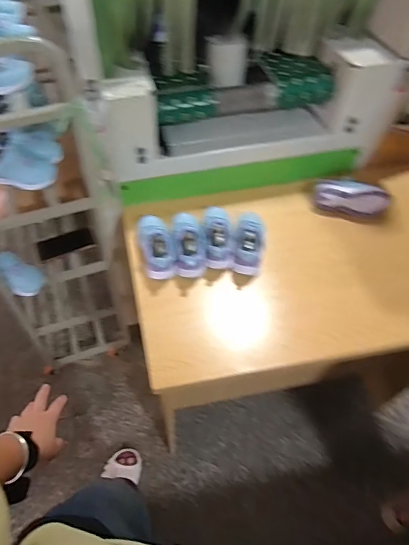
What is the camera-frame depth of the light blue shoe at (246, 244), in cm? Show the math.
Edge pixels: (250, 212), (247, 277)
True size across the view ≈ 14.5 cm
Size in the image = √((250 - 247)² + (277 - 212)²) = 65 px
Focal length ≈ 390 px
Depth = focal length × true size / size in the image = 390 × 14.5 / 65 = 87.0 cm
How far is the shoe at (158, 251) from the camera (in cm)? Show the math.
Edge pixels: (147, 215), (166, 279)
True size across the view ≈ 15.0 cm
Size in the image = √((166 - 147)² + (279 - 215)²) = 67 px
Depth = focal length × true size / size in the image = 390 × 15.0 / 67 = 87.3 cm
